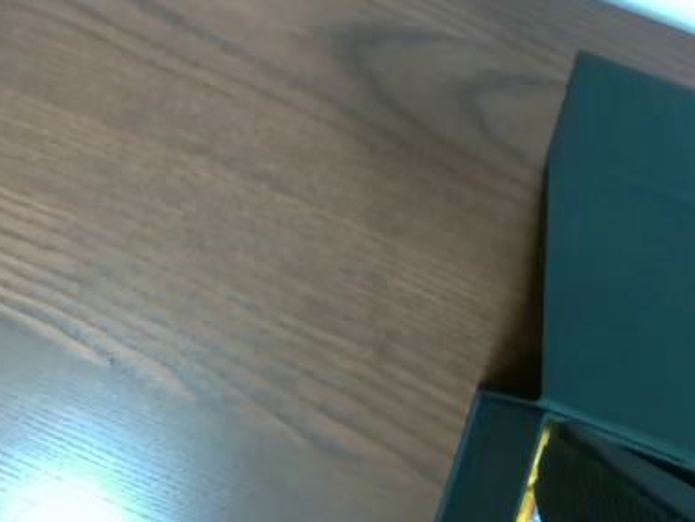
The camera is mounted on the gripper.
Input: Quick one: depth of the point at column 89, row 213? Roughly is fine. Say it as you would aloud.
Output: Three hundred sixty-four millimetres.
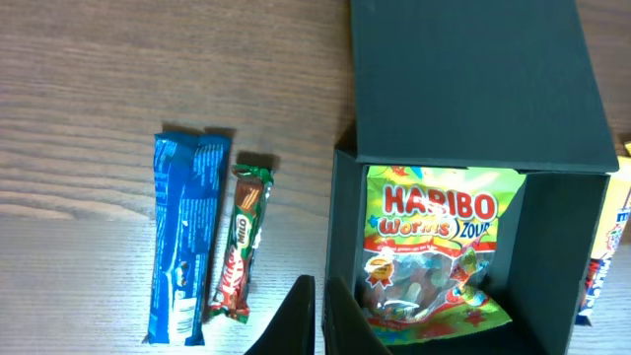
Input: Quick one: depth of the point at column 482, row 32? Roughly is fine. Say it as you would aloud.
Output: Two hundred forty-nine millimetres.
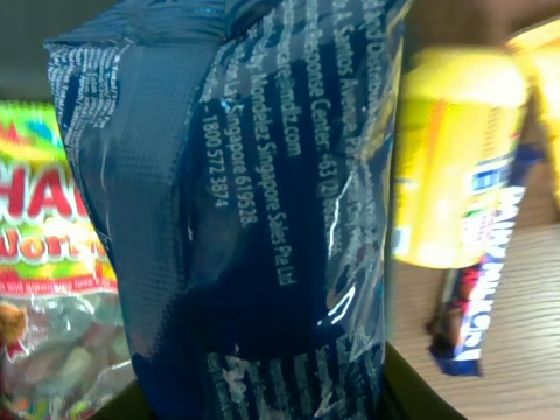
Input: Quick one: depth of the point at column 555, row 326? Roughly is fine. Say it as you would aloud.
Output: Two hundred sixty-five millimetres.
